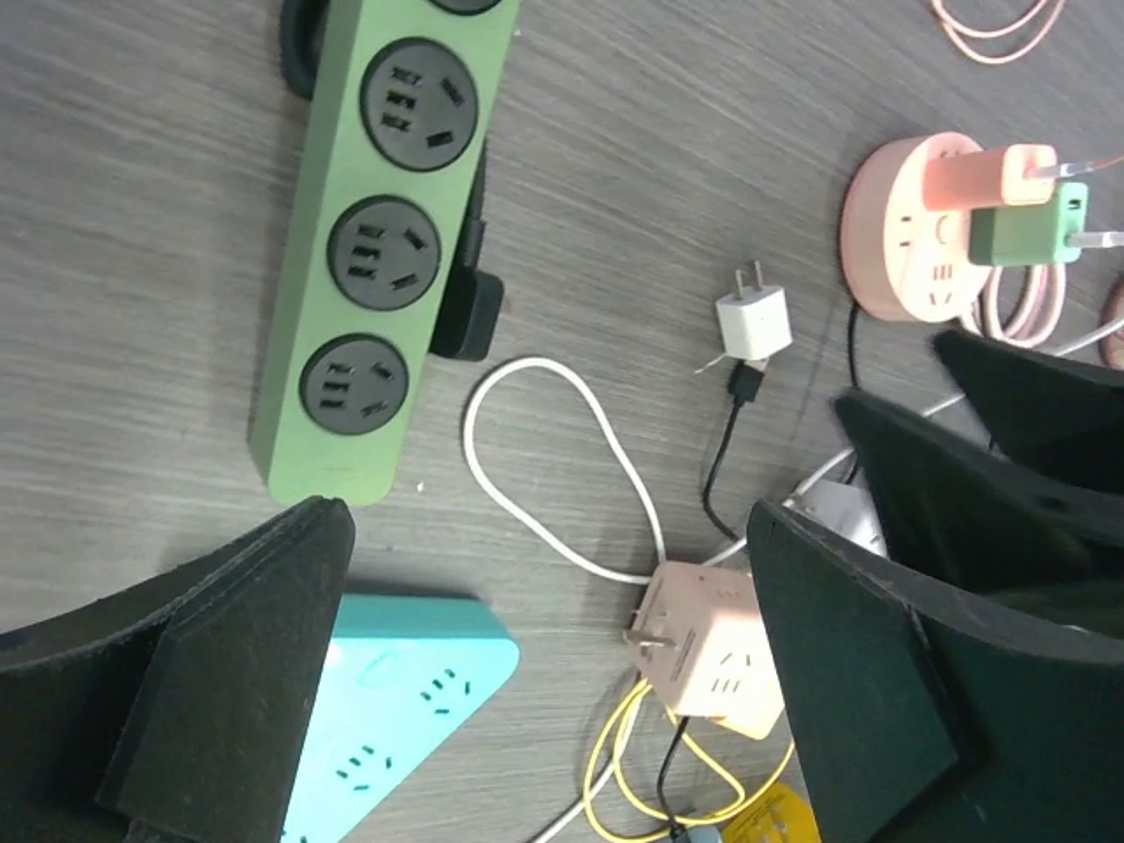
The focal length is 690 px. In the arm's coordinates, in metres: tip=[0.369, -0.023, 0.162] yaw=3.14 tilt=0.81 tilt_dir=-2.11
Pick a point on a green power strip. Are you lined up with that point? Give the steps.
Green power strip: pixel (408, 79)
Spot straight below the gripper: (401, 419)
Gap right in the image ~ -0.002 m
Gap up in the image ~ 0.104 m
Image right, in the arm's axes = (cos(yaw), sin(yaw)) = (cos(3.14), sin(3.14)) = (-1.000, 0.002)
Image up, in the arm's axes = (-sin(yaw), cos(yaw)) = (-0.002, -1.000)
Move = gap right * image right + gap up * image up = -0.002 * (-1.000, 0.002) + 0.104 * (-0.002, -1.000) = (0.002, -0.104) m
Target = tip + move = (0.369, -0.023) + (0.002, -0.104) = (0.371, -0.127) m
Length of the move = sqrt(0.002**2 + (-0.104)**2) = 0.104 m
Lined up (within 0.02 m)? 0.104 >= 0.02, so no
